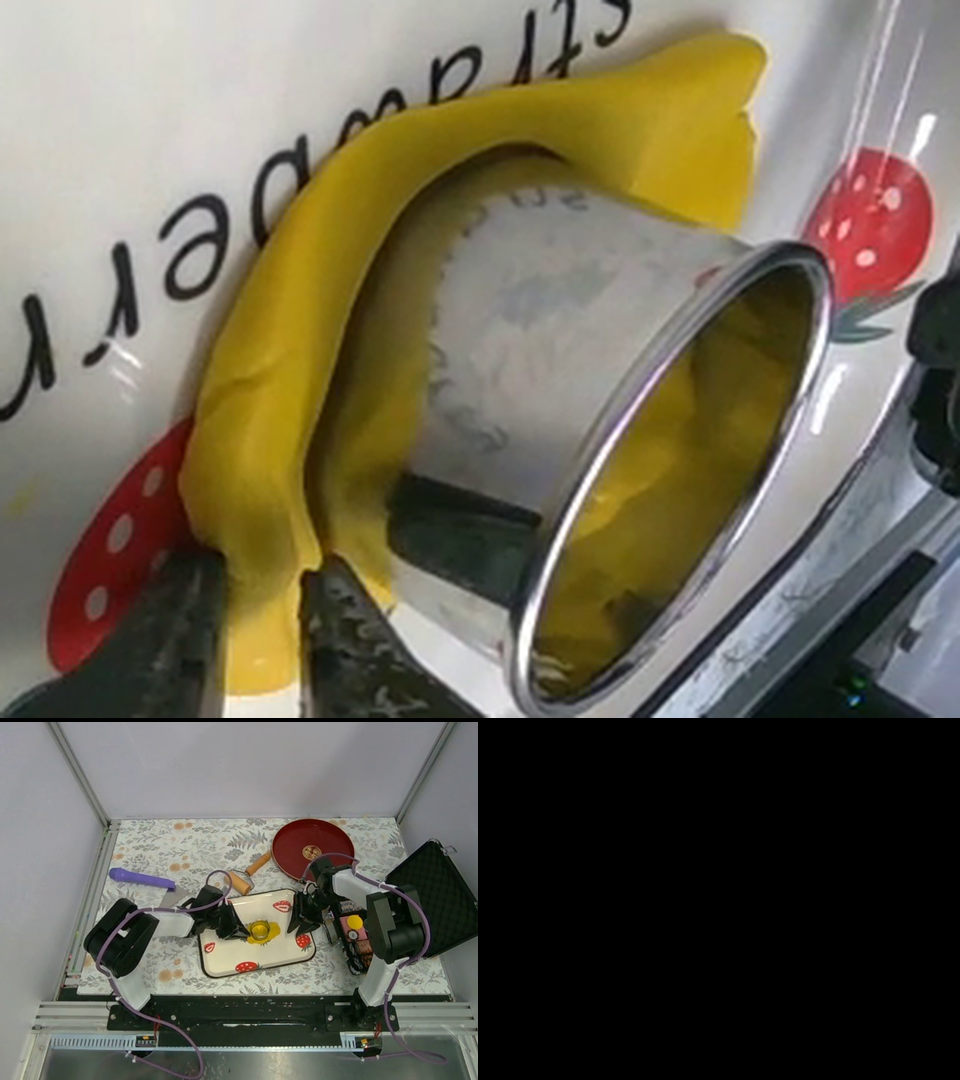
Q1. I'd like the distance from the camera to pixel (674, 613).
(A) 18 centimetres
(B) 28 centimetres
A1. A

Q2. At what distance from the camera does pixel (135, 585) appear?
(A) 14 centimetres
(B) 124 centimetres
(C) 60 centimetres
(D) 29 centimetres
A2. A

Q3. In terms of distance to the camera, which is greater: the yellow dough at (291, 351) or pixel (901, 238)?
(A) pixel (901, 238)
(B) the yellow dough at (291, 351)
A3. A

